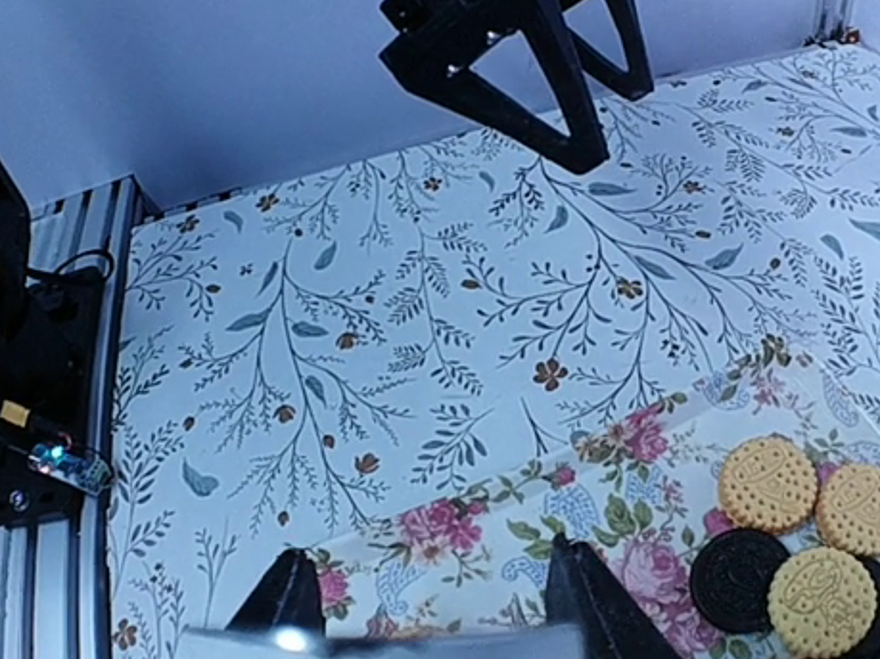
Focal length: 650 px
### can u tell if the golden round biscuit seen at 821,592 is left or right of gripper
Right

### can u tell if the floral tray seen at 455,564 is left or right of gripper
Right

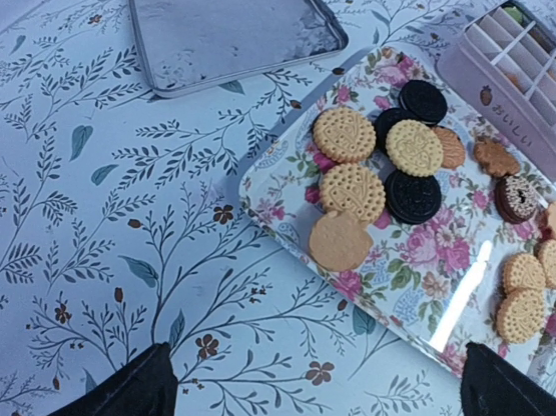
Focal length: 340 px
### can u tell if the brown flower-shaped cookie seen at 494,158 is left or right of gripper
Right

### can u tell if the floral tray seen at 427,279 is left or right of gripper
Right

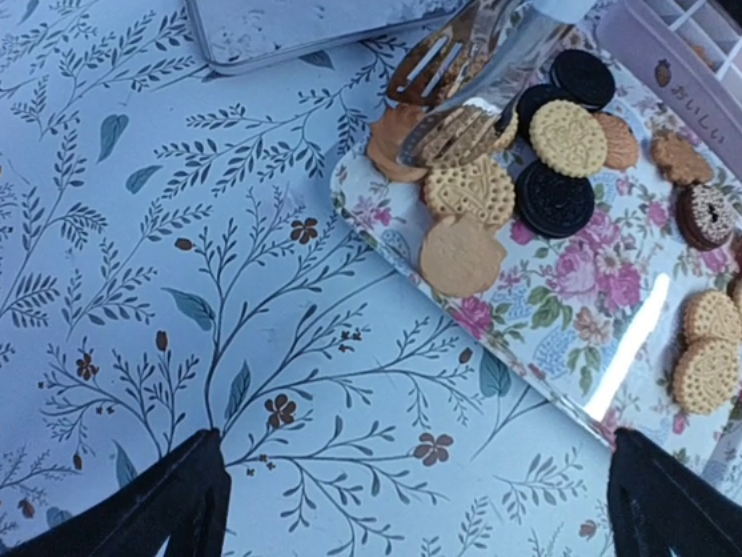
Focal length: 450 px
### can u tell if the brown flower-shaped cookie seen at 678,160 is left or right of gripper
Right

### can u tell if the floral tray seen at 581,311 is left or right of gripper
Right

